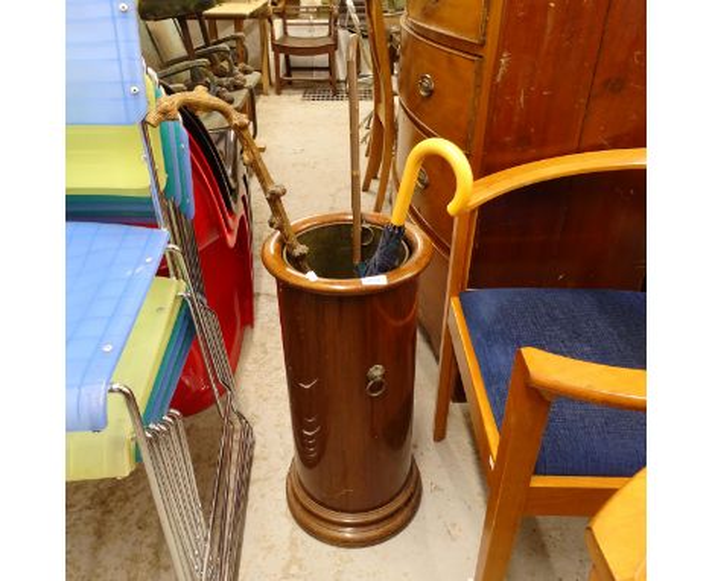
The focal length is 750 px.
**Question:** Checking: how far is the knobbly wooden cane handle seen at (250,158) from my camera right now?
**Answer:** 130.3 cm

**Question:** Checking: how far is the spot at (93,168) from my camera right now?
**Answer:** 134.1 cm

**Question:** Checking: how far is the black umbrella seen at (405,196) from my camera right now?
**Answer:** 125.8 cm

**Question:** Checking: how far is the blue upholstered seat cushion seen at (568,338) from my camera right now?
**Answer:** 134.3 cm

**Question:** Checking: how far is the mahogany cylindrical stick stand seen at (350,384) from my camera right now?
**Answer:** 136.7 cm

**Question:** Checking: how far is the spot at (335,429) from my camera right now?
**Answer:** 143.7 cm

